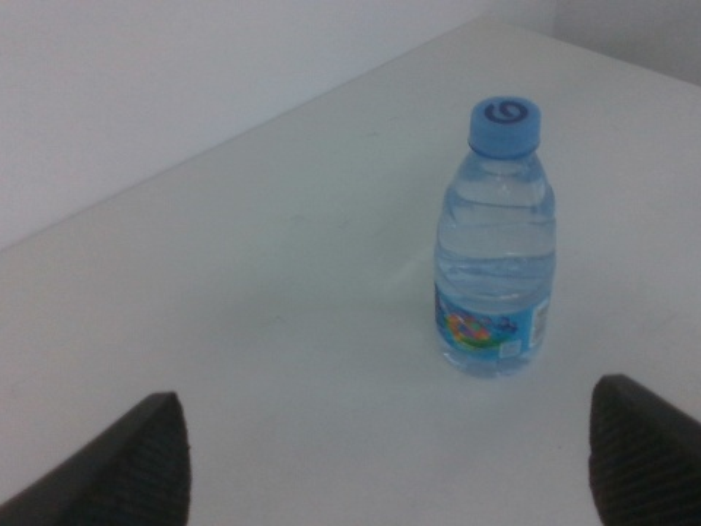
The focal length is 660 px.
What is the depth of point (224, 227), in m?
0.547
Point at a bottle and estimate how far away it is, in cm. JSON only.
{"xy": [479, 336], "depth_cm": 37.4}
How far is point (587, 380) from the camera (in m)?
0.397
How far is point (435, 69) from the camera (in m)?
0.740
